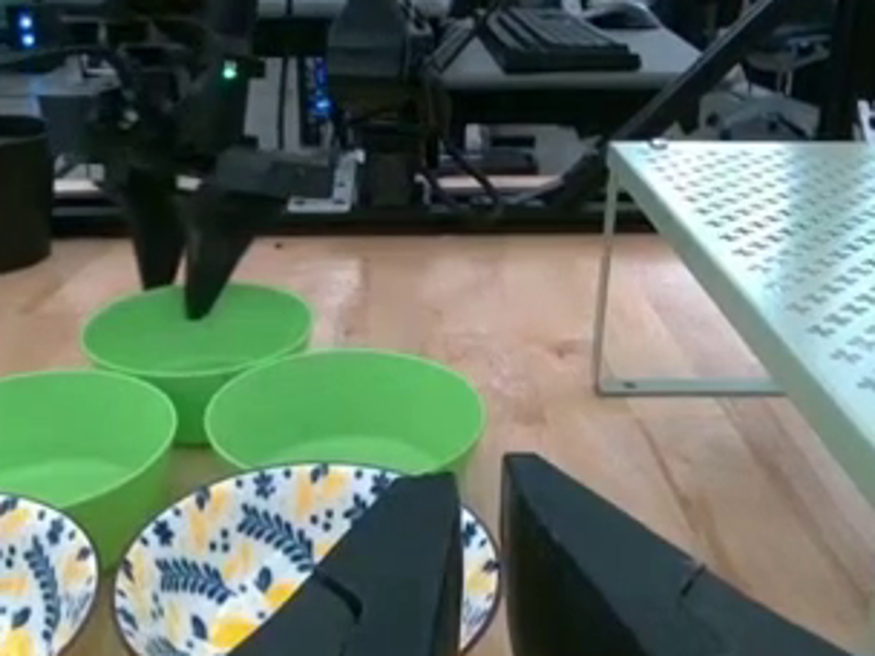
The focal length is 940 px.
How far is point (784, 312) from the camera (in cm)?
27.7
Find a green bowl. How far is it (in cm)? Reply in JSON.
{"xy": [369, 410], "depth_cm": 45.6}
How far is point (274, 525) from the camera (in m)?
0.336
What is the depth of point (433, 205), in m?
0.786
